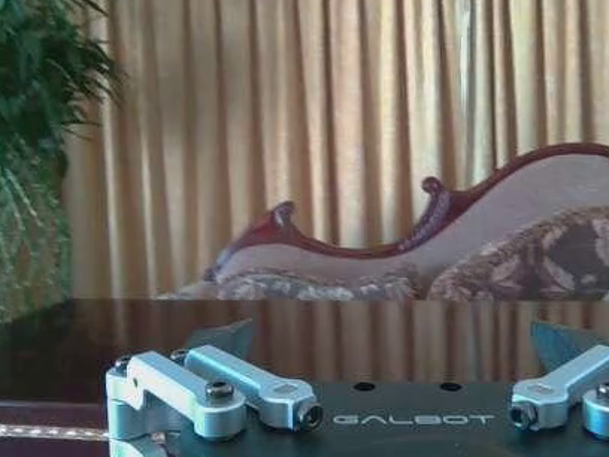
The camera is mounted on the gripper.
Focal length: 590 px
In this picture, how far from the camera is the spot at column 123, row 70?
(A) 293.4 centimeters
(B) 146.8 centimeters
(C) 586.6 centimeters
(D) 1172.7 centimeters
A
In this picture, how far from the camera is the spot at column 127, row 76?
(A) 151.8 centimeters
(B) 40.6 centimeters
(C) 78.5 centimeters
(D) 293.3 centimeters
D
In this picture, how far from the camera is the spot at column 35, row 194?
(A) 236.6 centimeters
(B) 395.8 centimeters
A
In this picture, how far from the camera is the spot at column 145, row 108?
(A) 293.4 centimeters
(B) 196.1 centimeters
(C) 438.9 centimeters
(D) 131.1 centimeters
A
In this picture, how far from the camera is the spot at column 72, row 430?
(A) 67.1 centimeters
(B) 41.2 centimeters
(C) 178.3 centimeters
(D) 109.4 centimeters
A
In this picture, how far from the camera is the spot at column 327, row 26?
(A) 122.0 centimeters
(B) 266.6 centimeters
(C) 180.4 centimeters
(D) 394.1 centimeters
B
